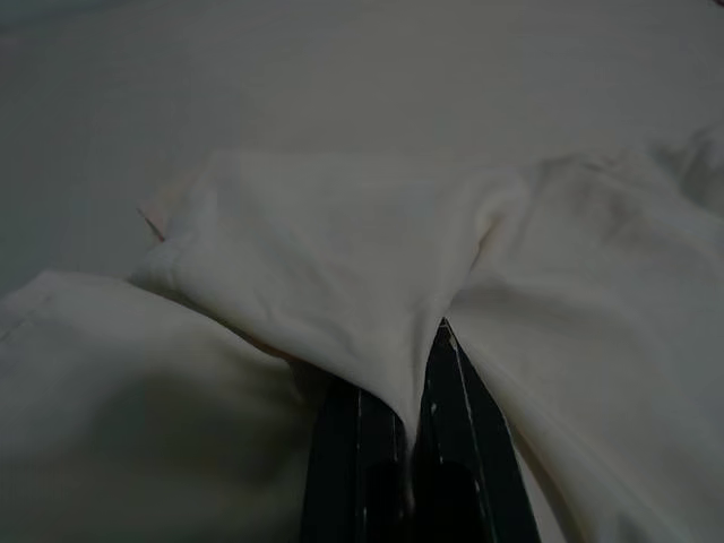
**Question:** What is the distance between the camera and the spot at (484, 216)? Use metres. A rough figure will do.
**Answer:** 0.13

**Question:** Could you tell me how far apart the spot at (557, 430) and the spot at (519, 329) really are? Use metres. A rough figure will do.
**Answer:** 0.03

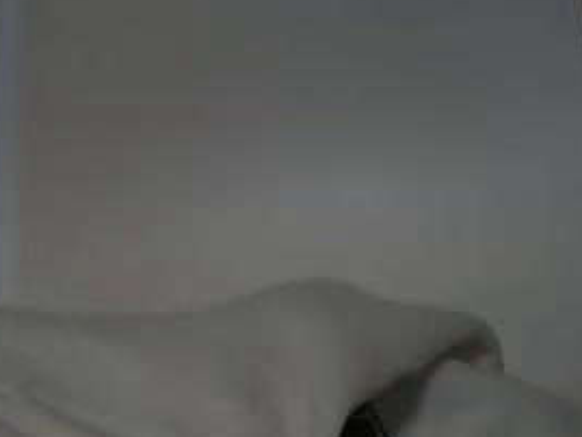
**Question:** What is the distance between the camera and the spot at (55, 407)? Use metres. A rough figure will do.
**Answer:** 0.10

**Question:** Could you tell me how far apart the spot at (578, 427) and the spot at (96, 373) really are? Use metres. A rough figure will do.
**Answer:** 0.06

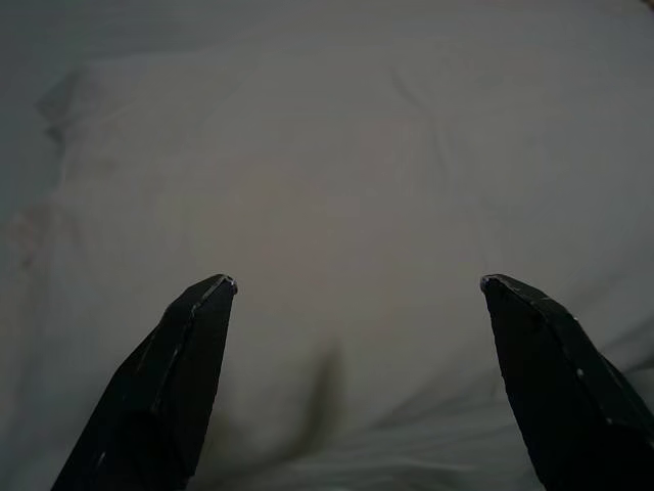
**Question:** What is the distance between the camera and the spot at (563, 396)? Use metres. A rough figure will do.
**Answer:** 0.07

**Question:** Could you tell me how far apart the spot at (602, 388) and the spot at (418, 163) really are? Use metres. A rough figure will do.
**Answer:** 0.29

